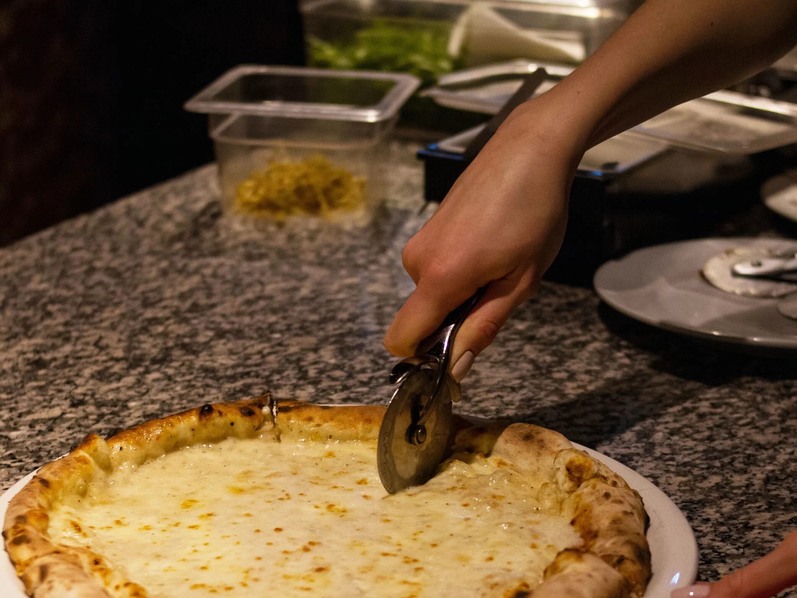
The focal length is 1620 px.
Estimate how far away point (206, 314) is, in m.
1.108
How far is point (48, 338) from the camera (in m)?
1.055
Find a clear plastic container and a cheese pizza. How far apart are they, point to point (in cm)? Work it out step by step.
Clear plastic container: pixel (303, 139), depth ≈ 133.7 cm
Cheese pizza: pixel (324, 547), depth ≈ 73.9 cm
Gap in the image plane ≈ 28.5 cm
Depth gap = 133.7 - 73.9 = 59.8 cm
Straight-line distance = √(gap in the image plane² + depth gap²) = √(28.5² + 59.8²) = 66.2 cm
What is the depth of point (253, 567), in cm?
72.1
